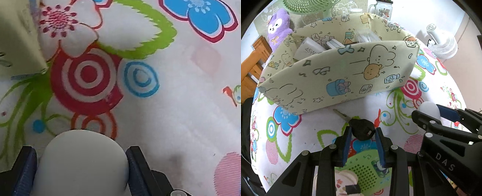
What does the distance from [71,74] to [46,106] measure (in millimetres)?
28

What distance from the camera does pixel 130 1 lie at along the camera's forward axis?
18.2 cm

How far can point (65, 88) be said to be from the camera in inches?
5.95

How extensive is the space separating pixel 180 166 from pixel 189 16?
124 millimetres

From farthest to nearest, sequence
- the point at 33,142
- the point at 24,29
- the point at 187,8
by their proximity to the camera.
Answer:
the point at 187,8
the point at 33,142
the point at 24,29

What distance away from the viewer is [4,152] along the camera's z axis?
13.2 centimetres

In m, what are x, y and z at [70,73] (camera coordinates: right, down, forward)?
(-0.034, -0.017, 0.155)

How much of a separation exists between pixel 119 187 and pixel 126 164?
0.040ft

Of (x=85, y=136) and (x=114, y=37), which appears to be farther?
(x=114, y=37)

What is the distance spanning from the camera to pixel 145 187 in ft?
0.285

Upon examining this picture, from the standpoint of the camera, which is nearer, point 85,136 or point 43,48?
point 85,136

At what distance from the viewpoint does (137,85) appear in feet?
0.517

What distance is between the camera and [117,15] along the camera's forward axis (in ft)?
0.575

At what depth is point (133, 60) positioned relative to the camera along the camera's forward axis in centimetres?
16.4

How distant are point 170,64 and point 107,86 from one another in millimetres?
51

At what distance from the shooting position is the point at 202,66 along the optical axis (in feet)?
0.558

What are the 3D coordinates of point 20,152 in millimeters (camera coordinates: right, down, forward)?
(-49, 28, 103)

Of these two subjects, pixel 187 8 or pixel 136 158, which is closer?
pixel 136 158

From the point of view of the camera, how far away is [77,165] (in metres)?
0.104

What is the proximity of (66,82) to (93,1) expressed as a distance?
7.6 cm

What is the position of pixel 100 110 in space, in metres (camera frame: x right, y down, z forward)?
(-0.013, 0.008, 0.149)

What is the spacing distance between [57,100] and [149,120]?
0.063 meters

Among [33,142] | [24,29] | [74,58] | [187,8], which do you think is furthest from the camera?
[187,8]
